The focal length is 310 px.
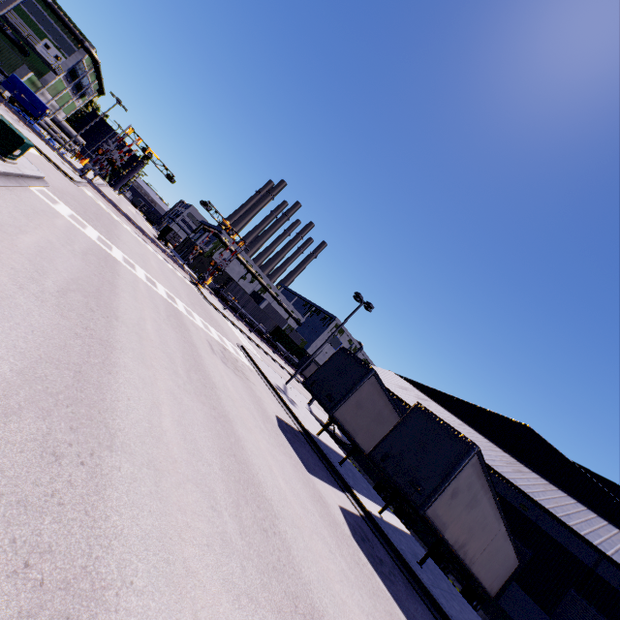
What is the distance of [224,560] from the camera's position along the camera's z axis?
4.15 metres

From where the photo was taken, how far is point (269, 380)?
20.2 m

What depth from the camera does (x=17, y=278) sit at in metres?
5.91

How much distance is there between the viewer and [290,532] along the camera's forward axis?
625 cm

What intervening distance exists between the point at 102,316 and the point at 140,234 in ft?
116

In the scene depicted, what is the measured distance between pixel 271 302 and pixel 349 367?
62.5 meters

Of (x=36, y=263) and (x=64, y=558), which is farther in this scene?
(x=36, y=263)

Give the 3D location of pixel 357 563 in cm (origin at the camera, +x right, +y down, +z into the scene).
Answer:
(120, 631, 773)

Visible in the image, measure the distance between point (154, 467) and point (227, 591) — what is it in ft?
6.15

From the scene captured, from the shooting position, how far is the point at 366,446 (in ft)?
51.1

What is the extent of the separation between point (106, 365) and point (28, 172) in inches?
507

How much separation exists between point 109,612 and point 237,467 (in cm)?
426

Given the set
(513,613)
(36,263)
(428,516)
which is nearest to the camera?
(36,263)

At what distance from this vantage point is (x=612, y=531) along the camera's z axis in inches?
642

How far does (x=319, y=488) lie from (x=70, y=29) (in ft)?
227

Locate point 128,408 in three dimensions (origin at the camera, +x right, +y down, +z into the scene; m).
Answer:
(-3.10, 1.68, 5.29)

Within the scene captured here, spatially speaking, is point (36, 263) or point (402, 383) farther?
point (402, 383)

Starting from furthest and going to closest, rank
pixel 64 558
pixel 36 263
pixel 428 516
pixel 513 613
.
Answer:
pixel 513 613
pixel 428 516
pixel 36 263
pixel 64 558

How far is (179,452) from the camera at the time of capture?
17.8 feet

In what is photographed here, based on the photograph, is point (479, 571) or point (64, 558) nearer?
point (64, 558)

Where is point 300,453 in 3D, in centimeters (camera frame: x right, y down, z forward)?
(-36, 565, 1217)

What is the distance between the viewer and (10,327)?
4.56 metres

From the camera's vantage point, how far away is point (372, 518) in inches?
463
